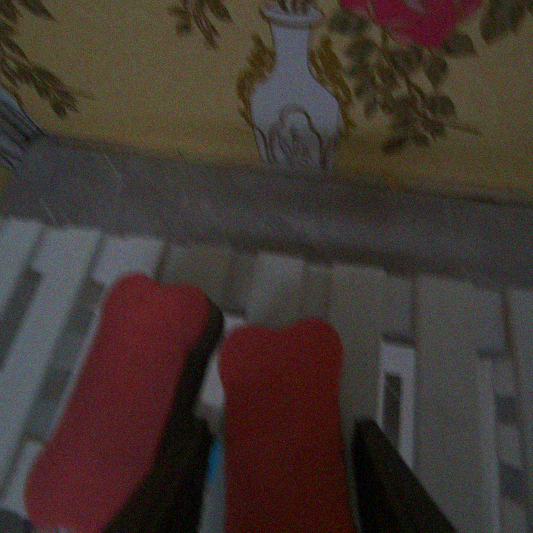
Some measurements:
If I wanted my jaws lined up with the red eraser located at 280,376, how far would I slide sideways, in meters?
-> 0.001 meters to the right
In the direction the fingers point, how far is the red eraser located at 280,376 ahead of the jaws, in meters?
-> 0.005 meters
